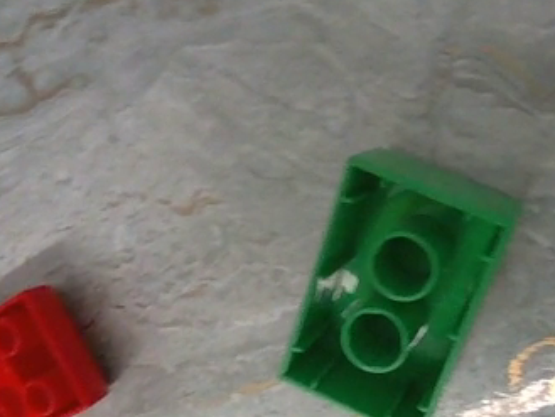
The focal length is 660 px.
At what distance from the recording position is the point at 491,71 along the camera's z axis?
127 mm

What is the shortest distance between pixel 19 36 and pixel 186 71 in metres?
0.047

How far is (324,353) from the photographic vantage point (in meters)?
0.141

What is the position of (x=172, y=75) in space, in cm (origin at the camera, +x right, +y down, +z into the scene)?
(-2.3, -3.0, 15.8)

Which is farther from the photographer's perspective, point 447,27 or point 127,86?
point 127,86

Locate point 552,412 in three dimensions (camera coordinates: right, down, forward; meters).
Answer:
(0.059, 0.044, 0.132)

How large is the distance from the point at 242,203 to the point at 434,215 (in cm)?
5.1

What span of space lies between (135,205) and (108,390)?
0.048m

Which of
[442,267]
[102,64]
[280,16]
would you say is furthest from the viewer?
[102,64]

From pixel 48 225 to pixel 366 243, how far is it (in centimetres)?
8.9

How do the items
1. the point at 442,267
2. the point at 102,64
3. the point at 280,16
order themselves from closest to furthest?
the point at 442,267 < the point at 280,16 < the point at 102,64

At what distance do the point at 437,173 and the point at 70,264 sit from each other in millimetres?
102

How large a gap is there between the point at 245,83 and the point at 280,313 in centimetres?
5.3

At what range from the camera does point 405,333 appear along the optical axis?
12.2 cm

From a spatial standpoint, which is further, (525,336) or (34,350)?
(34,350)

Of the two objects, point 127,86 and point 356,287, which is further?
point 127,86

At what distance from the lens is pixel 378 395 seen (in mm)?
133

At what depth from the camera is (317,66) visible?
0.142 meters

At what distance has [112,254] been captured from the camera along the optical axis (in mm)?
175

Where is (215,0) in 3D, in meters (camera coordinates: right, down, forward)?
(-0.013, -0.045, 0.150)

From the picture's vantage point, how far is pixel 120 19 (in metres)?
0.161

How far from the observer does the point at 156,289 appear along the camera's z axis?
0.560 ft

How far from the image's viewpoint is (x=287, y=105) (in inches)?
5.78
